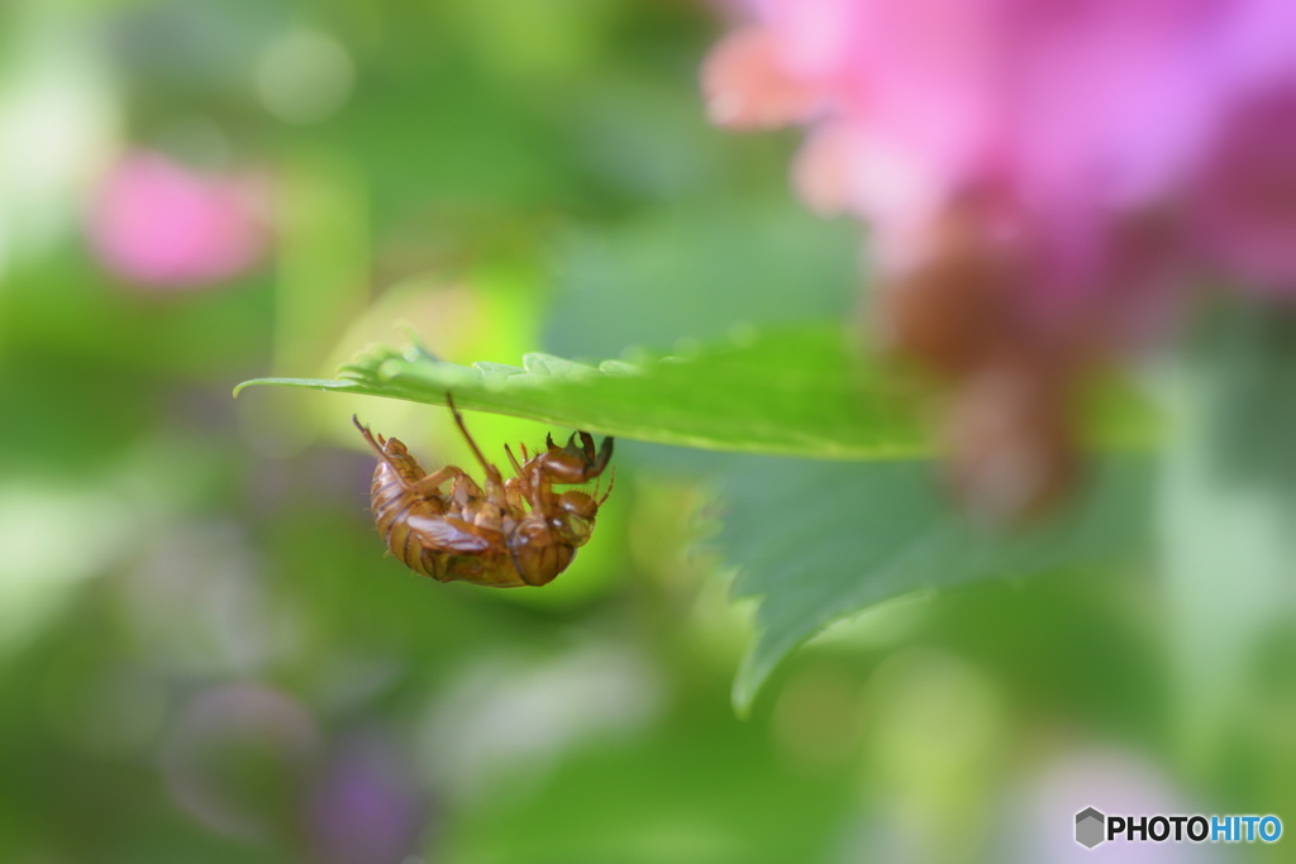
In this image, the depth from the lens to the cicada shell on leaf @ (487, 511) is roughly 25.5 cm.
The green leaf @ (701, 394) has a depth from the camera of 20.1 cm.
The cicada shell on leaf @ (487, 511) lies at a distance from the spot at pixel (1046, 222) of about 7.9 cm.
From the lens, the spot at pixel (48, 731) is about 47.1 cm away.
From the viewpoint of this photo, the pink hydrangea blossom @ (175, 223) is 45.0 cm away.
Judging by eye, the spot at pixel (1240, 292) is 22.5 cm from the camera.
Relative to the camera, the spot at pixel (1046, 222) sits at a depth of 23.0 cm.
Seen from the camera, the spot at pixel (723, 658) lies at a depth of 36.3 cm.
